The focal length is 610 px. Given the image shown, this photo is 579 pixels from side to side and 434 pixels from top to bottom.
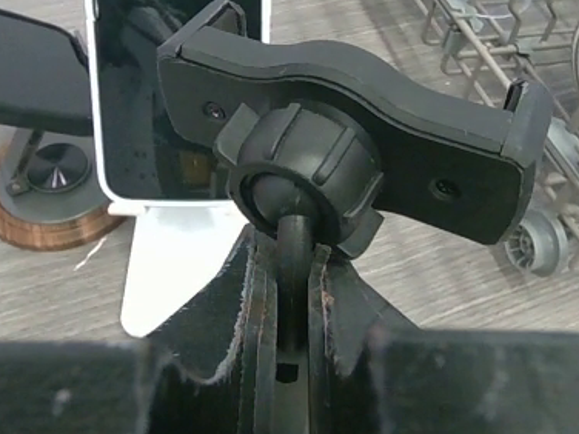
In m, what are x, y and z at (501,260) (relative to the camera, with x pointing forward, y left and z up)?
(0.331, -0.116, -0.024)

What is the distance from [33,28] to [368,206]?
9.83 inches

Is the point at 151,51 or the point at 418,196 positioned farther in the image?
the point at 151,51

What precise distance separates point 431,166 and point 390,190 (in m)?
0.012

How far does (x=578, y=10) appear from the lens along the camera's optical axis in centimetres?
45.2

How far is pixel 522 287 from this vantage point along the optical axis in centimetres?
32.3

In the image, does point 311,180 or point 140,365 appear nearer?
point 140,365

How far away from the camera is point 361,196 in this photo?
10.8cm

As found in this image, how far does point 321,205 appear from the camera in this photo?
10.6 centimetres

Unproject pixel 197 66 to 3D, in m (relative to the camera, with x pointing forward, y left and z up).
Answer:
(0.117, 0.018, 0.029)

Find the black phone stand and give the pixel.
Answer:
[351,130]

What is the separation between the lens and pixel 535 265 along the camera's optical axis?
0.972 feet

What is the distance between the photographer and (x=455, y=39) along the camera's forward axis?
0.328m

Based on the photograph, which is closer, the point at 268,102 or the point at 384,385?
the point at 384,385

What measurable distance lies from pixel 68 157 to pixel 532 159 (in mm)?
292

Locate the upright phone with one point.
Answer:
[173,30]

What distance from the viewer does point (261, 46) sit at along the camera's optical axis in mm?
116

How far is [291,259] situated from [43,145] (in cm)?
26.2

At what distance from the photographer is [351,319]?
0.297ft
